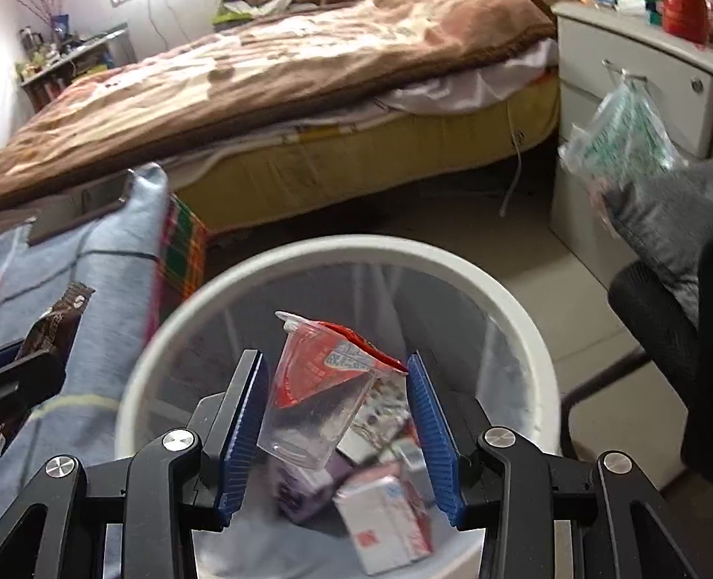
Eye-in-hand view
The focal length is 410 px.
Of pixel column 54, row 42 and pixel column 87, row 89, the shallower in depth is pixel column 87, row 89.
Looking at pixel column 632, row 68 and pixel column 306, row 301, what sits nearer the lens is pixel column 306, row 301.
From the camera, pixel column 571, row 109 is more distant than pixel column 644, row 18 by 0.23 m.
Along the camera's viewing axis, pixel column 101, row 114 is 1.00 m out.
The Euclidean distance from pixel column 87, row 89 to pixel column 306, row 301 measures 1.85 m.
